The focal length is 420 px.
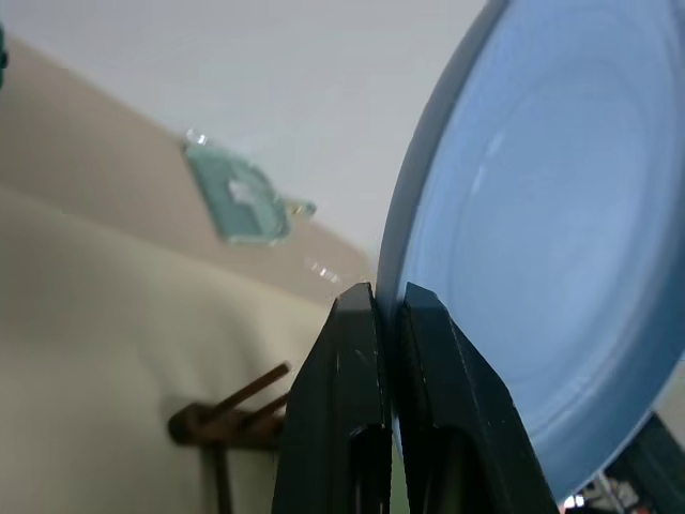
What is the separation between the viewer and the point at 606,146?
0.148 meters

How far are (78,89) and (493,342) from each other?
1.542ft

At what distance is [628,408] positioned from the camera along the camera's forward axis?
187 mm

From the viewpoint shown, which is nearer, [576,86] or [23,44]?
[576,86]

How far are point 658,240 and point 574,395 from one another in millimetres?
80

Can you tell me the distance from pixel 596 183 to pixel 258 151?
20.17 inches

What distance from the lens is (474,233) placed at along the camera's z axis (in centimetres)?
12.5

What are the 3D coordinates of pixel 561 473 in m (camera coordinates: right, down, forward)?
(0.093, 0.090, 0.177)

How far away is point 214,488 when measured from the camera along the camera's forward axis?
0.285m

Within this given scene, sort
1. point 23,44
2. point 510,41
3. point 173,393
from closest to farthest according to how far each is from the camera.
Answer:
point 510,41 → point 173,393 → point 23,44

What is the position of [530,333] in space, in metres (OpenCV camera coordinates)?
(0.073, 0.028, 0.161)

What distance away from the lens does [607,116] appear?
0.468 ft

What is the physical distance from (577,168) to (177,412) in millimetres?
283

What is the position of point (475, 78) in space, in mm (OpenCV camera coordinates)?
(25, -34, 79)

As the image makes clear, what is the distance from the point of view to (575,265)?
0.165m

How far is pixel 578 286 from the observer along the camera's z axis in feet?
0.563

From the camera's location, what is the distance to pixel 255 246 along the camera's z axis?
0.543 metres

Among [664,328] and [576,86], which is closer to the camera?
[576,86]

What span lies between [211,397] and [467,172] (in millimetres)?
283

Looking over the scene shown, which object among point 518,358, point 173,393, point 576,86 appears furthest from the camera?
point 173,393

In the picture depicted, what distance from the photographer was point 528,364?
164 millimetres

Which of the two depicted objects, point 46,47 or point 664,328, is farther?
point 46,47

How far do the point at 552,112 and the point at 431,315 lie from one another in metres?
0.088
